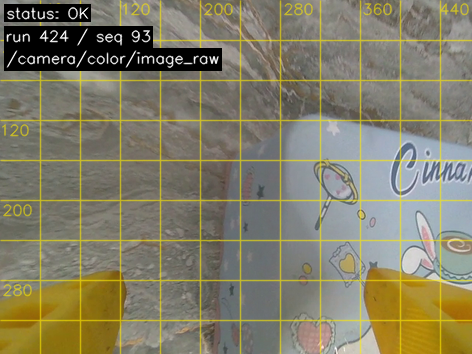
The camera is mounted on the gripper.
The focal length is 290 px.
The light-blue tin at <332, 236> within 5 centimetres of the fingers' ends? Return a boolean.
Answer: True
